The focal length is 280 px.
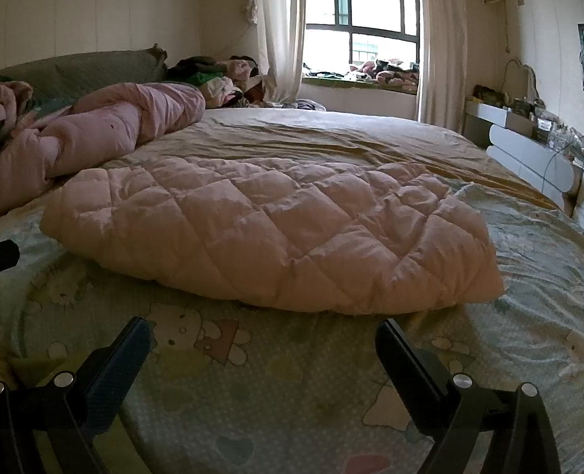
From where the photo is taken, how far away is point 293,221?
0.279 m

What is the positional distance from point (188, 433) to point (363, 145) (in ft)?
2.896

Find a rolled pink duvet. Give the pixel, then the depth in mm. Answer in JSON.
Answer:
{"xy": [61, 145], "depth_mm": 619}

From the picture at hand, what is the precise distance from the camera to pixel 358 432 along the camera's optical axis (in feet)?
0.567

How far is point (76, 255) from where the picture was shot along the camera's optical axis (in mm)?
336

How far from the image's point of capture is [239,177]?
34.2cm

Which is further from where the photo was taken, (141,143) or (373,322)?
(141,143)

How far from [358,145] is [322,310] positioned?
69.4cm

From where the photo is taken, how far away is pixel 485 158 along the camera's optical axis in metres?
0.884

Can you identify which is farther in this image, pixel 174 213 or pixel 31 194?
pixel 31 194

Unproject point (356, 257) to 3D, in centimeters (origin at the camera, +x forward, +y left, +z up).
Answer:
(24.9, -5.9, -1.8)

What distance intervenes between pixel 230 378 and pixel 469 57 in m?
3.183

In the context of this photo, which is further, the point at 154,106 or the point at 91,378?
the point at 154,106

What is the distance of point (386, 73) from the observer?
2.342 m

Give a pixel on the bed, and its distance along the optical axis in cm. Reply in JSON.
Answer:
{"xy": [311, 400], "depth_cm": 19.9}

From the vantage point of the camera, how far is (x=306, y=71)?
8.780ft

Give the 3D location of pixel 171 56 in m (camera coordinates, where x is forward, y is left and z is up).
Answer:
(1.868, 0.988, 1.570)

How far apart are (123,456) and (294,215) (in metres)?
0.274

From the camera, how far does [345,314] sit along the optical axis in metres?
0.265
